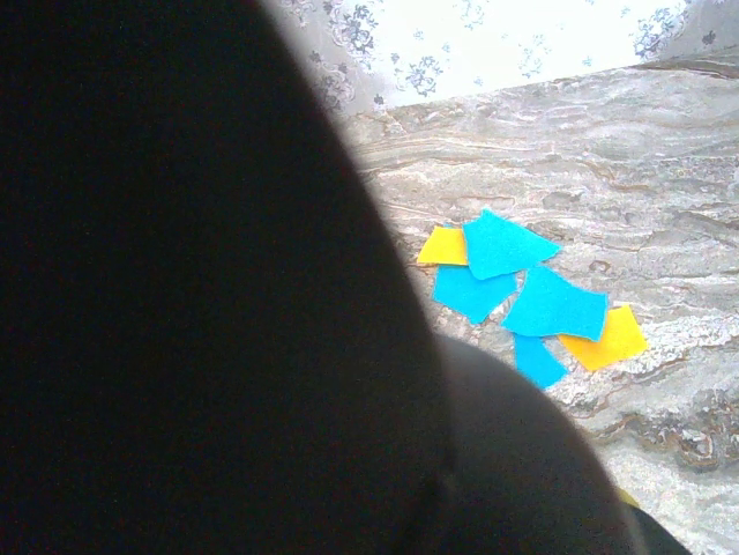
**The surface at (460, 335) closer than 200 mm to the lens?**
No

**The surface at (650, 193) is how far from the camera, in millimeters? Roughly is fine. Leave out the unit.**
377

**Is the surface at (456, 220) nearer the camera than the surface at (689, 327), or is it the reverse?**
surface at (689, 327)

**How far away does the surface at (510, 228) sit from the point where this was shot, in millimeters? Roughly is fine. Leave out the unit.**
388

